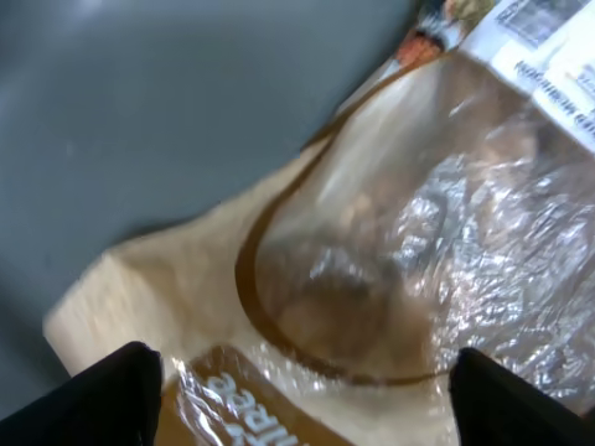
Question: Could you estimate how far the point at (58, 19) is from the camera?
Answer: About 0.135 meters.

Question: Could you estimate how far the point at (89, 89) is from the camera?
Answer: About 0.136 meters.

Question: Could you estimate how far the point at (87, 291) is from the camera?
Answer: About 0.127 meters.

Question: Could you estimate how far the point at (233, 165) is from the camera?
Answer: About 0.145 meters.

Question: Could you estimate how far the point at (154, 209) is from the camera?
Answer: About 0.143 meters.

